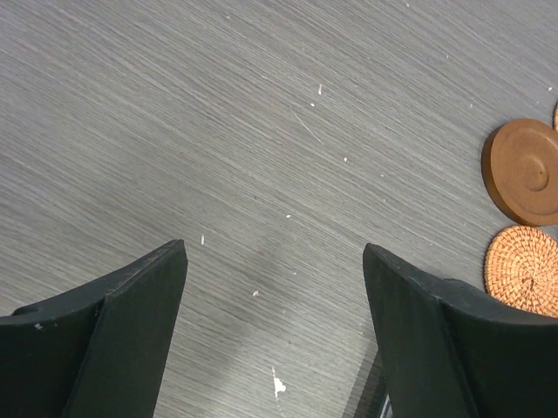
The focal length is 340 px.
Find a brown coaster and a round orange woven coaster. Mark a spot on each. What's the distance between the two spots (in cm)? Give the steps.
Brown coaster: pixel (520, 152), depth ≈ 33.4 cm
Round orange woven coaster: pixel (521, 256), depth ≈ 31.5 cm
Gap across the image ≈ 10.1 cm
Depth gap = 33.4 − 31.5 = 1.9 cm
Straight-line distance = √(gap across the image² + depth gap²) = √(10.1² + 1.9²) = 10.3 cm
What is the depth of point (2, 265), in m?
0.221
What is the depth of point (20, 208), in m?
0.229
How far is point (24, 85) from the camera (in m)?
0.243
